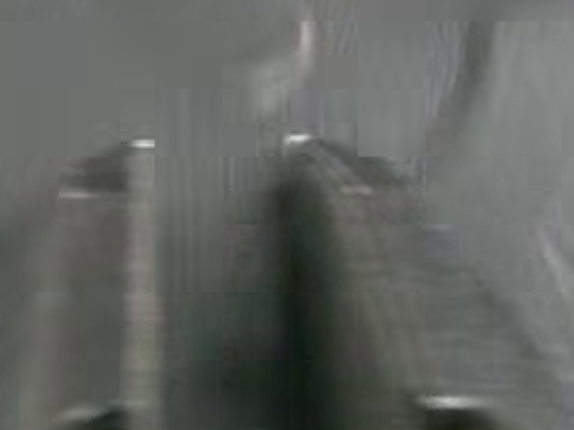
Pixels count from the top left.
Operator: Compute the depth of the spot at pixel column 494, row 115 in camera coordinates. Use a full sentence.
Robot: The depth of the spot at pixel column 494, row 115 is 5 in.
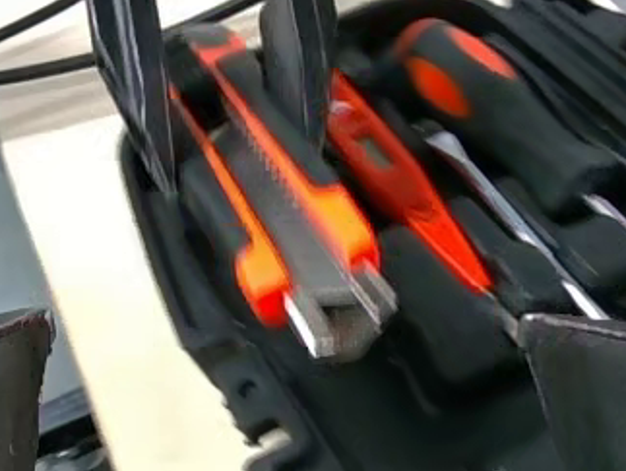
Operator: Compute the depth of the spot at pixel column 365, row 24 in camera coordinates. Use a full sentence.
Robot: The depth of the spot at pixel column 365, row 24 is 11 in.
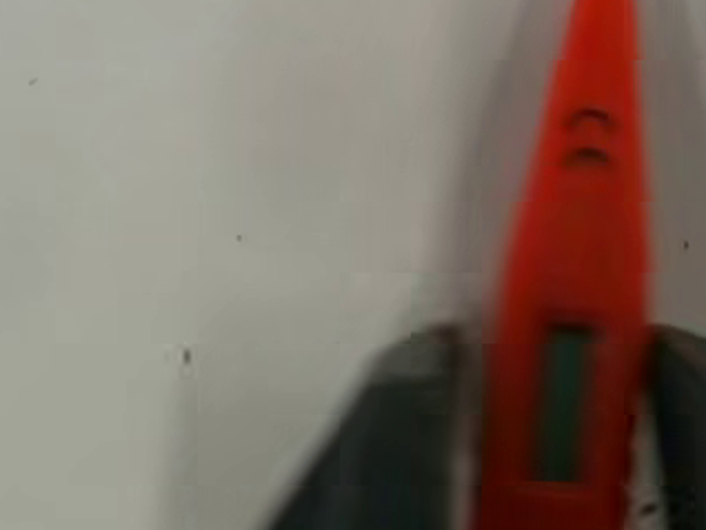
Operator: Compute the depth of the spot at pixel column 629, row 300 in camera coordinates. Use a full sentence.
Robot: The depth of the spot at pixel column 629, row 300 is 3 in.
